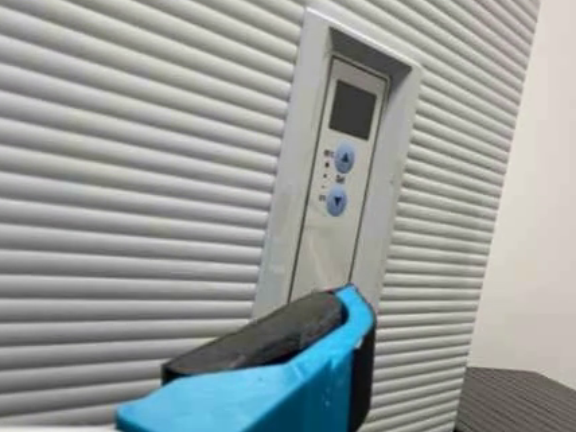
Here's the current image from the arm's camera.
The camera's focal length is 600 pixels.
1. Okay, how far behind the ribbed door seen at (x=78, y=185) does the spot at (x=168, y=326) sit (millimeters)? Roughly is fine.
29
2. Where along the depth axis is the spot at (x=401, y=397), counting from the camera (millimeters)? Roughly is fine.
327
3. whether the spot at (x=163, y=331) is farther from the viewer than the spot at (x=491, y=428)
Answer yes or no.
no
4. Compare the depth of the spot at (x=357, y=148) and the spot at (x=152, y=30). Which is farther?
spot at (x=357, y=148)
